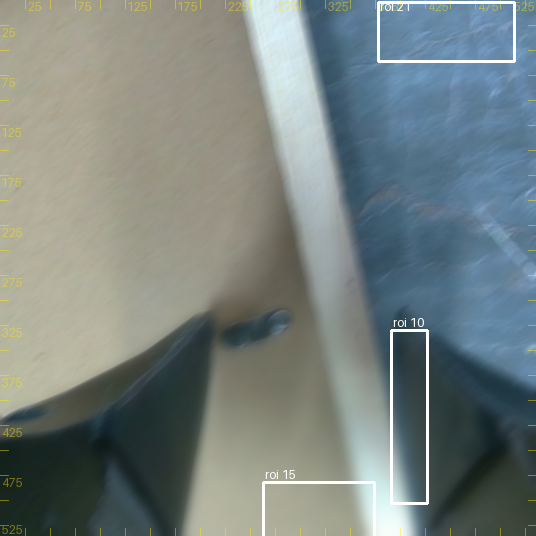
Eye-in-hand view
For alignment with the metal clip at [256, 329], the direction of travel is left.
